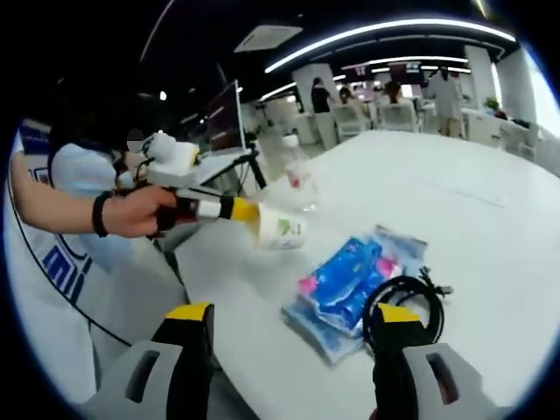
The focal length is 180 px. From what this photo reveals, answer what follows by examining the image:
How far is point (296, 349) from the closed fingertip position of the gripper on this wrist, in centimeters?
12.6

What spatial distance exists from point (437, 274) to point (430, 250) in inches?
1.90

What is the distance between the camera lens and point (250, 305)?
10.57 inches

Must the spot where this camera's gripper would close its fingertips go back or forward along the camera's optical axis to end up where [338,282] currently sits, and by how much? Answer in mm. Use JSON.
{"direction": "forward", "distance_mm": 99}

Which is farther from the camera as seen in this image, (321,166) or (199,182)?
(321,166)

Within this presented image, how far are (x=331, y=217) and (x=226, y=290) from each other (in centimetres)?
26.0

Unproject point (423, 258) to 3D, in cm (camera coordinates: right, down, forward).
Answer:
(20.3, 6.0, 22.1)

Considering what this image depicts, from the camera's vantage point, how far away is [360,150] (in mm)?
699

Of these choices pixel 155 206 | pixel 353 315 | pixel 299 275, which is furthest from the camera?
pixel 299 275

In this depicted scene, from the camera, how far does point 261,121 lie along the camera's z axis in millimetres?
4629

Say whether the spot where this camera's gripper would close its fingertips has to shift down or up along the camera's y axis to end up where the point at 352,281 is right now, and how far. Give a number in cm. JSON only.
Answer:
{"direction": "down", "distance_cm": 2.2}

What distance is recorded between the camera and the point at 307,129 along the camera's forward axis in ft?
12.004

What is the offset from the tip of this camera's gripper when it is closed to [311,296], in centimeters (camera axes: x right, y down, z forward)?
(1.7, 4.1, 8.9)

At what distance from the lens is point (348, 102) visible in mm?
2152

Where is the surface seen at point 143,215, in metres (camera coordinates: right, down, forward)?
(-0.202, -0.005, 0.201)

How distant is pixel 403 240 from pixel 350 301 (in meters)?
0.133

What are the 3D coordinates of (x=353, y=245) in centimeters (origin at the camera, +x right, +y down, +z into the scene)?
(10.3, 4.2, 27.6)

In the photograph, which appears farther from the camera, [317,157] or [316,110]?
[316,110]

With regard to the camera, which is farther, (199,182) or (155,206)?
(199,182)

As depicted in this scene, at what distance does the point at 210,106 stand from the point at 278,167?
264.3 centimetres

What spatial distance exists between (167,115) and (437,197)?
5.068 metres

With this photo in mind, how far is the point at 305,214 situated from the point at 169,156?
316 mm

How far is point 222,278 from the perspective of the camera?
0.338 m

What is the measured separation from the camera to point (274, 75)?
12.696 feet

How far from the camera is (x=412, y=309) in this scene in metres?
0.177

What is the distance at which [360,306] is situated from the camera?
7.65 inches

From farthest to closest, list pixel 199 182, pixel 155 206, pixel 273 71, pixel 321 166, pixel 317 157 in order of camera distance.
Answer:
1. pixel 273 71
2. pixel 317 157
3. pixel 321 166
4. pixel 199 182
5. pixel 155 206
